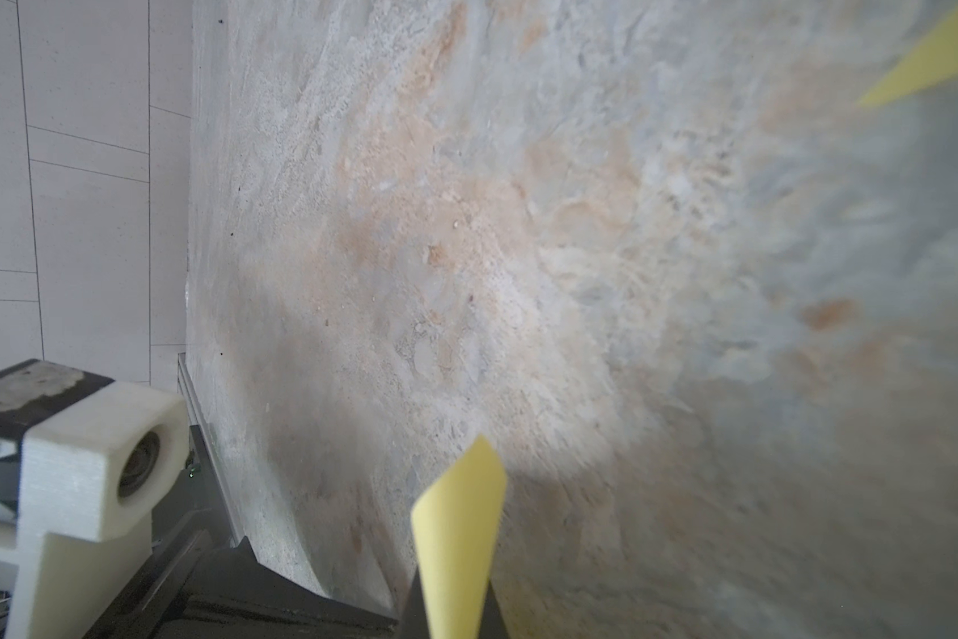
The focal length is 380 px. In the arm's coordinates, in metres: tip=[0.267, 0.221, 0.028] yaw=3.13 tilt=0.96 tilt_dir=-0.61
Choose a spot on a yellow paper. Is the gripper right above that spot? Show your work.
Yellow paper: at (473, 515)
Going straight down, the gripper lands at: (499, 528)
Offset right in the image: about 0.014 m (measured in the arm's xy plane; from this camera angle, the point appears left of the landing spot)
Offset up in the image: about 0.014 m
Image right, in the arm's axes = (cos(yaw), sin(yaw)) = (cos(3.13), sin(3.13)) = (-1.000, 0.012)
Image up, in the arm's axes = (-sin(yaw), cos(yaw)) = (-0.012, -1.000)
Move = offset right * image right + offset up * image up = 0.014 * (-1.000, 0.012) + 0.014 * (-0.012, -1.000) = (-0.014, -0.014) m
Goal = tip + move = (0.267, 0.221) + (-0.014, -0.014) = (0.253, 0.207) m
Distance to move = sqrt((-0.014)^2 + (-0.014)^2) = 0.01980 m
Lined up (within 0.02 m)? 0.01980 < 0.02, so yes
